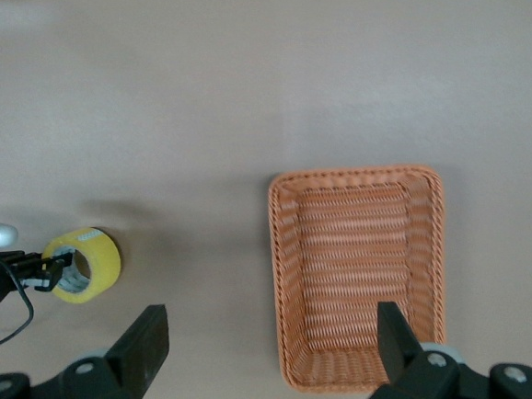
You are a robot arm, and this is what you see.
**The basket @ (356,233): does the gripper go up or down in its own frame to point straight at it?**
down

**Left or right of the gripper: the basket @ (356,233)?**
right

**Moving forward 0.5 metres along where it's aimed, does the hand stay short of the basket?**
no

